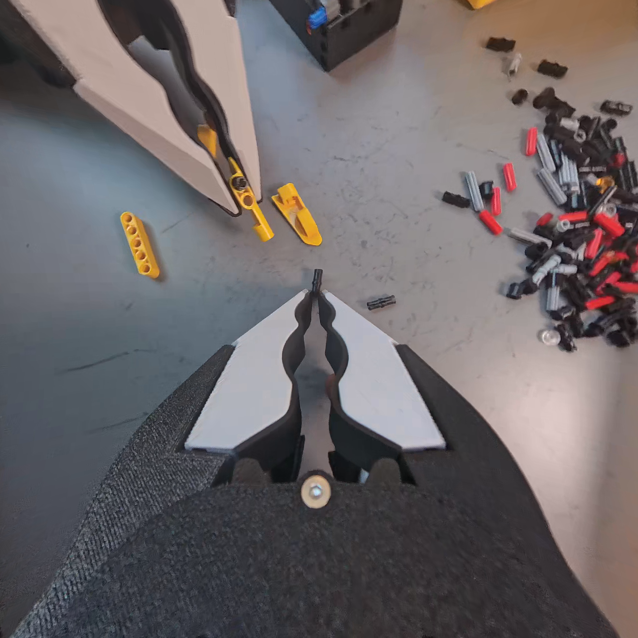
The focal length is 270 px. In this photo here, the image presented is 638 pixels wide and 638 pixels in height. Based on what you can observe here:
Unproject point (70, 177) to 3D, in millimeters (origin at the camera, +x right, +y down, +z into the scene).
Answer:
(-153, -87, 165)

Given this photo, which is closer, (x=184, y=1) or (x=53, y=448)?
(x=184, y=1)

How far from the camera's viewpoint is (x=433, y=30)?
171mm

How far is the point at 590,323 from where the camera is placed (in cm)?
15.3

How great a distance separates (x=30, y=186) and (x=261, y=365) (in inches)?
7.93

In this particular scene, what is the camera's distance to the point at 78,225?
162mm

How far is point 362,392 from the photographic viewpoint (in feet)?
0.254

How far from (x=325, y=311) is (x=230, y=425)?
0.070 metres

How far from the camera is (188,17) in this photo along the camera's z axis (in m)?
0.095

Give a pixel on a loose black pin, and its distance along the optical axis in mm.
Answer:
[380,302], 152 mm

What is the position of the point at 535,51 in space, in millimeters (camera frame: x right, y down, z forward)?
(137, -170, 169)

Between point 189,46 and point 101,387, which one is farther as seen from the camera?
point 101,387

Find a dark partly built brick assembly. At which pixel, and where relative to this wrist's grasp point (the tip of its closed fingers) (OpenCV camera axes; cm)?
(345,31), offset (1.5, -15.0, 0.0)

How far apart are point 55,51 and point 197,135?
0.286ft

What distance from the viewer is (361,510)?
4.9cm

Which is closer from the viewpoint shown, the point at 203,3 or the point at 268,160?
the point at 203,3

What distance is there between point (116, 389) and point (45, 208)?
11.9cm

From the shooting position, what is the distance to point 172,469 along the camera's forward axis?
0.193ft

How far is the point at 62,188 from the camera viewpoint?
164 mm
